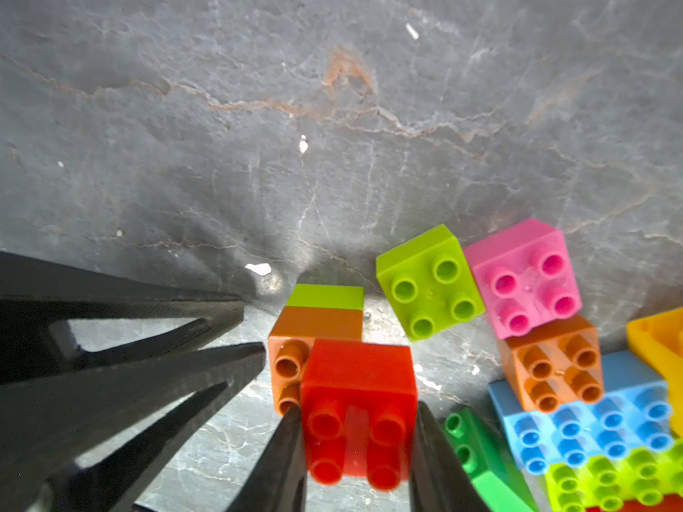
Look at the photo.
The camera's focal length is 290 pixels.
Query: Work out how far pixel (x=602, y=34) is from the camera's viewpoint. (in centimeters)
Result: That's 9.1 cm.
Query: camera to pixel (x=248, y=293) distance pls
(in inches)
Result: 5.4 in, roughly.
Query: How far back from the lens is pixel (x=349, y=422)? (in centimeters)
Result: It's 8.0 cm away.
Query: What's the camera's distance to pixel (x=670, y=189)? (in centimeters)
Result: Close to 10.3 cm.
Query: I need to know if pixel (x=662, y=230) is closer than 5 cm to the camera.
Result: no
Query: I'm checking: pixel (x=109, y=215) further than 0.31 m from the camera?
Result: no
